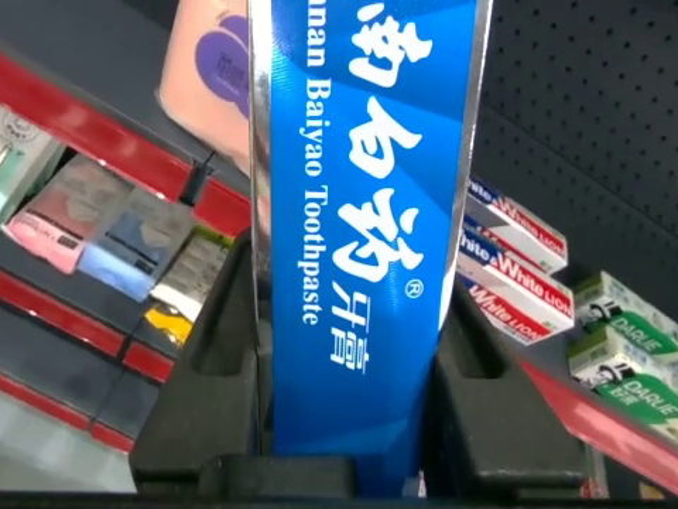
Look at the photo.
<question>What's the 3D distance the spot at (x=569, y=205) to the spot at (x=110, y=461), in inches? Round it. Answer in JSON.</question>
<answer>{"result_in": 42}</answer>
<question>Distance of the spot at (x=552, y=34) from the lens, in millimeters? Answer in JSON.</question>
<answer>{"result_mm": 546}</answer>
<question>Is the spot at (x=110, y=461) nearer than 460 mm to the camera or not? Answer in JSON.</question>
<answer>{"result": false}</answer>
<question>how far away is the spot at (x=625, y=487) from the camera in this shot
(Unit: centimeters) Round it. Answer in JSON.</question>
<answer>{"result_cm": 105}</answer>
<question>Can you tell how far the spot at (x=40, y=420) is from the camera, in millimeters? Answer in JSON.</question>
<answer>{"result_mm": 977}</answer>
